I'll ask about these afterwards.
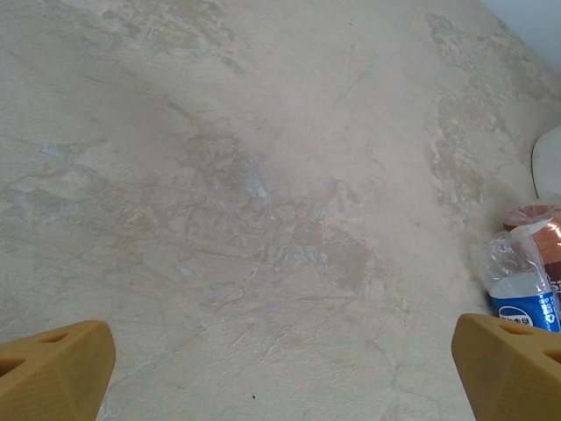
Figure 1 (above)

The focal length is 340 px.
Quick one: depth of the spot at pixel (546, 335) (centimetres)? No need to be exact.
7 centimetres.
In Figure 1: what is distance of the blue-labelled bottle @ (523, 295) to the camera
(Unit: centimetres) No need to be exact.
29 centimetres.
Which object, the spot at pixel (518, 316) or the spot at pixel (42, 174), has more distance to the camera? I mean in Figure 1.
The spot at pixel (518, 316).
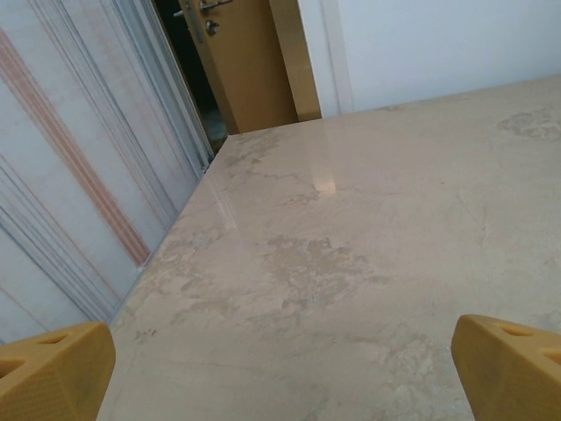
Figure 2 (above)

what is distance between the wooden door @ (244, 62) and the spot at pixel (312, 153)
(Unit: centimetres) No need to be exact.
63 centimetres.
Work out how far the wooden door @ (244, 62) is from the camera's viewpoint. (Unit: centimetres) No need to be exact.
104 centimetres.
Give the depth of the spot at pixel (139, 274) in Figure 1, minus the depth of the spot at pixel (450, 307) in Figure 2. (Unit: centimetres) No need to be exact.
-8 centimetres.
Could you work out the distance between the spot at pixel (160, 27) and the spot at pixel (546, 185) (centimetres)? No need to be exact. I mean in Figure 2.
59 centimetres.
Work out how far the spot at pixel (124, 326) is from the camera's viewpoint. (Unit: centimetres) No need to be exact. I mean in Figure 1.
18 centimetres.
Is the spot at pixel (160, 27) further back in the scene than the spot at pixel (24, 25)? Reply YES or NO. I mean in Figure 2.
YES.
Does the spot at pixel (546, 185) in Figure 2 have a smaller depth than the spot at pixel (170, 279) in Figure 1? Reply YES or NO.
NO.
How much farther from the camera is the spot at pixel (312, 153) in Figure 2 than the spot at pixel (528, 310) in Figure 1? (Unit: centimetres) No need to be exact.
26 centimetres.
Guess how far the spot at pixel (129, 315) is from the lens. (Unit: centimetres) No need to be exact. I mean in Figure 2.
36 centimetres.
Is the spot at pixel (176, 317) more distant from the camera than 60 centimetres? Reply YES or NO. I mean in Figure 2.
NO.
